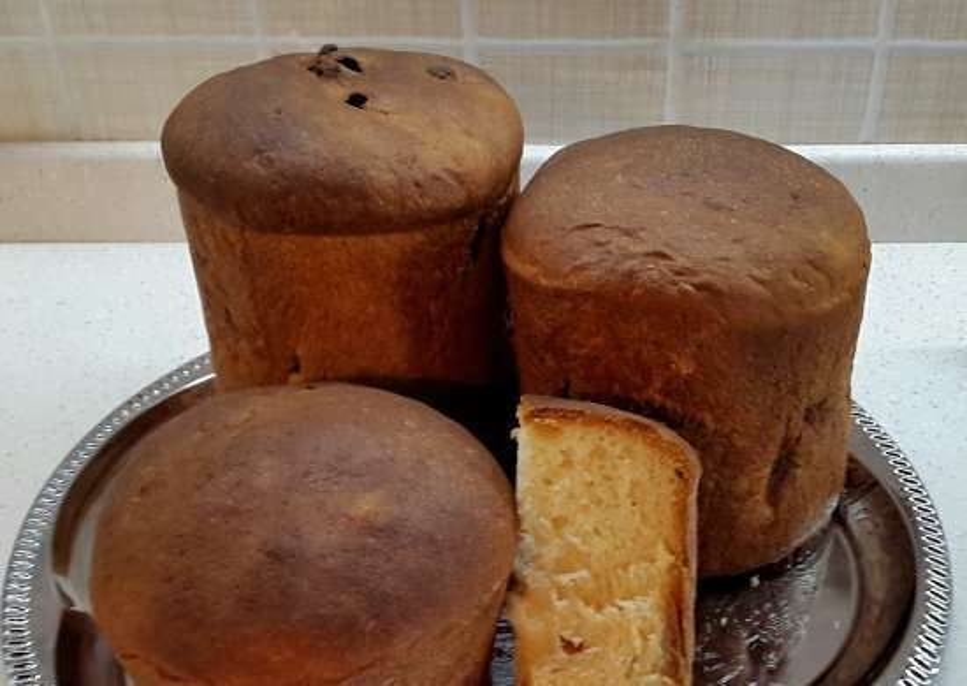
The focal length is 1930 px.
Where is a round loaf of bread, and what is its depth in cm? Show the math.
Pixel: (700, 313)
Endpoints: (595, 141), (823, 521)
Span in the image = √((823 - 595)² + (521 - 141)²) = 443 px
True span ≈ 15.5 cm
Distance = focal length × true span / span in the image = 1930 × 15.5 / 443 = 67.5 cm
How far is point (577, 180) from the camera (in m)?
0.70
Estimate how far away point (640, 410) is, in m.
0.68
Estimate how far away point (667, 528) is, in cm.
65.5
